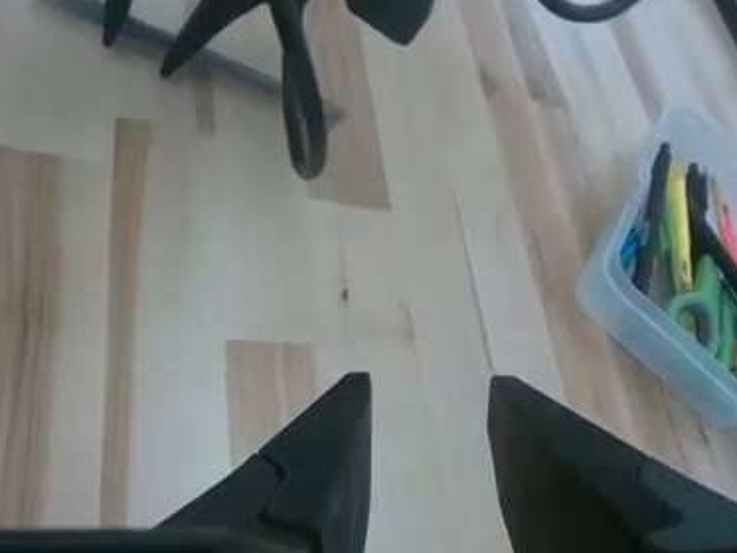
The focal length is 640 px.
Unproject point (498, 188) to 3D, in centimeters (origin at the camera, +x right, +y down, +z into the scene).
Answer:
(7.7, -5.1, 37.7)

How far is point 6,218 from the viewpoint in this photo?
0.233m

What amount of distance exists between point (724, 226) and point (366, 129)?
267 millimetres

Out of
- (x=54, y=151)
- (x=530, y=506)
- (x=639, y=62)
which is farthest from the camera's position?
(x=639, y=62)

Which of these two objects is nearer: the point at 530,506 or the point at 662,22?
the point at 530,506

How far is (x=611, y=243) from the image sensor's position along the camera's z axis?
1.156ft

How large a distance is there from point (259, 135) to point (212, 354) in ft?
0.382

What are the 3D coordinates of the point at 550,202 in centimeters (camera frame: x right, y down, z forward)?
(11.2, -4.6, 39.6)

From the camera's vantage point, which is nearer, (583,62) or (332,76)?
(332,76)

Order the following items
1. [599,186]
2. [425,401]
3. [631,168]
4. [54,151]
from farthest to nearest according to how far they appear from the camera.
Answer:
[631,168]
[599,186]
[425,401]
[54,151]

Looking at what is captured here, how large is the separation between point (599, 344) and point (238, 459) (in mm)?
219

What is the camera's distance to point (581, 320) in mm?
359

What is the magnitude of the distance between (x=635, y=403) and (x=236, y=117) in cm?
25.9

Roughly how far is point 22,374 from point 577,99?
407 millimetres

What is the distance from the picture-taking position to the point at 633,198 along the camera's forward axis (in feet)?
1.259

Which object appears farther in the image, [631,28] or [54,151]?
[631,28]

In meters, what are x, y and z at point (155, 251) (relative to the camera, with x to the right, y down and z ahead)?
(-0.085, -0.010, 0.255)

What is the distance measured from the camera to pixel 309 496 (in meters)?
0.064

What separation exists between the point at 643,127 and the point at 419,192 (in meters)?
0.255

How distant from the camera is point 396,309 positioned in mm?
300

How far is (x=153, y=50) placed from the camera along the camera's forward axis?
301 mm

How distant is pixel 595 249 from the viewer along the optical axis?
0.385 meters

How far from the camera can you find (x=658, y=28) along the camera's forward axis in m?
0.608
